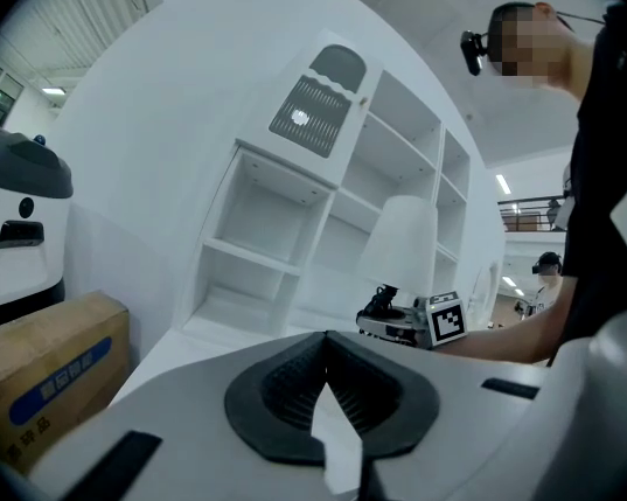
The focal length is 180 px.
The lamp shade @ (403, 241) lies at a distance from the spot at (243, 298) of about 23 inches.
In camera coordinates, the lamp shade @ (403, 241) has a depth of 11 inches.
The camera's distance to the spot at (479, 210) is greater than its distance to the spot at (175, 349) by 34 inches.
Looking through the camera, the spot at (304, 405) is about 3 inches away.
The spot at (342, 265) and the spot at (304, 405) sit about 28 inches from each other.
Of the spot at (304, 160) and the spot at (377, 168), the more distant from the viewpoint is the spot at (377, 168).
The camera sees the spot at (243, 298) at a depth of 25 inches.
